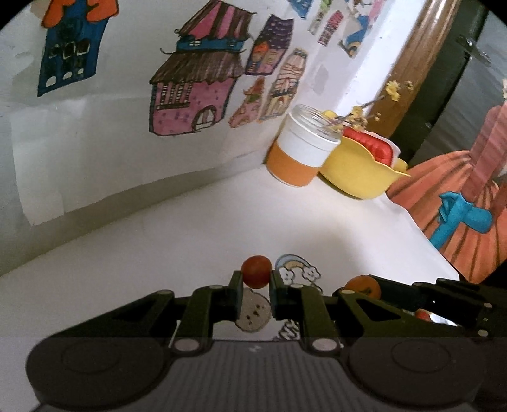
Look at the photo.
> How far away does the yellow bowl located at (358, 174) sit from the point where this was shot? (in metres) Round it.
0.35m
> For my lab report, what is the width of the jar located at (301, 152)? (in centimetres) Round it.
8cm
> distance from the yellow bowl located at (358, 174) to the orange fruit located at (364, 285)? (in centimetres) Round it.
25cm
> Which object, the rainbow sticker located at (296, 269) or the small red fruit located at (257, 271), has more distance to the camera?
the rainbow sticker
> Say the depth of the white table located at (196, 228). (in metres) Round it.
0.22m
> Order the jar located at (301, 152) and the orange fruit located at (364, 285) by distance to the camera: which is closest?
the orange fruit
